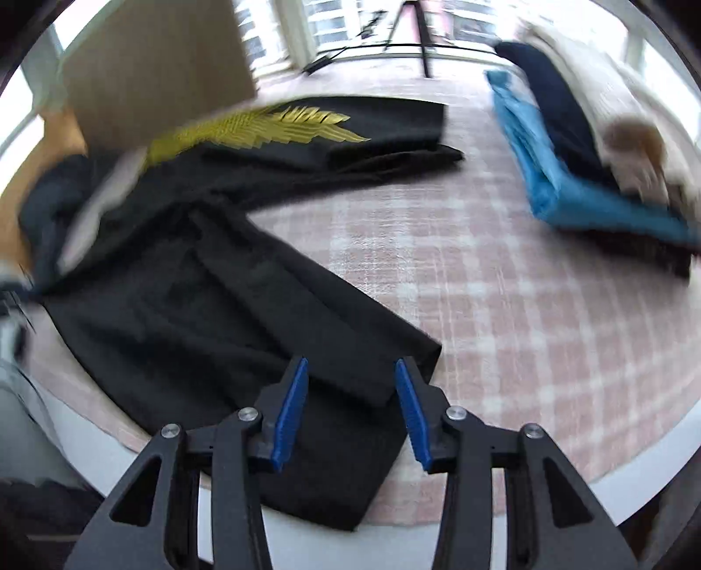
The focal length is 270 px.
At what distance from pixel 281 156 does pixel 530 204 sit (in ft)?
0.80

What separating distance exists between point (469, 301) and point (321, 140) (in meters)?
0.21

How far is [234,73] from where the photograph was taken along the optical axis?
0.32 metres

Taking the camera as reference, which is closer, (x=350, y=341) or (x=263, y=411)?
(x=263, y=411)

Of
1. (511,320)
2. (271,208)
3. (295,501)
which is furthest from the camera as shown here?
(271,208)

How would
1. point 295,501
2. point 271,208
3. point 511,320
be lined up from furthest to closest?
1. point 271,208
2. point 511,320
3. point 295,501

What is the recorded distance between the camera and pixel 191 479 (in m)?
0.05

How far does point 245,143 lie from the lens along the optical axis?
272 mm

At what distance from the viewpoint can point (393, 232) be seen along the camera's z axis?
0.644ft

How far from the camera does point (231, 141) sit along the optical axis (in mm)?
279

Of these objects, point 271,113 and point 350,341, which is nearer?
point 350,341

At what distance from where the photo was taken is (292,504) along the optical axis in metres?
0.11

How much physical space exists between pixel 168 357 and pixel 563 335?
0.926 feet

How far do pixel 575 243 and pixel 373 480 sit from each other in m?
0.24

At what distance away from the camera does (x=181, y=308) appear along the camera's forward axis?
17.4 centimetres

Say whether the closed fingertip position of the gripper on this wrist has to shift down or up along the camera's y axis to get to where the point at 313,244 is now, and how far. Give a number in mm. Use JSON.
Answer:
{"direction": "up", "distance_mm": 71}

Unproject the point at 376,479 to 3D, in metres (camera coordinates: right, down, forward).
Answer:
(0.013, 0.104, 0.119)

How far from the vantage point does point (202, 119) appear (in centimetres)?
35.7

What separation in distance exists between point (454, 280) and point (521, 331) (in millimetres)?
59

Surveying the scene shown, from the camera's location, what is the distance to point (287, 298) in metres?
0.17

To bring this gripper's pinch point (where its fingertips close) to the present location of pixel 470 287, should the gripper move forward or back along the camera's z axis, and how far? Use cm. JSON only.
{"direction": "forward", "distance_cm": 4.0}

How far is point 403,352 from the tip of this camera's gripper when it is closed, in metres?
0.03

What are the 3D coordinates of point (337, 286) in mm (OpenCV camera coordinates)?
(-9, -1, 166)

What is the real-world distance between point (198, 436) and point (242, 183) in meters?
0.23

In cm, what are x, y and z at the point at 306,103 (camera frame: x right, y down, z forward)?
(-6.1, -25.4, 30.0)

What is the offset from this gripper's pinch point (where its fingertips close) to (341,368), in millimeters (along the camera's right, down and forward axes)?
(-6, 6, 12)

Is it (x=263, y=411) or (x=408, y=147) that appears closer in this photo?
(x=263, y=411)
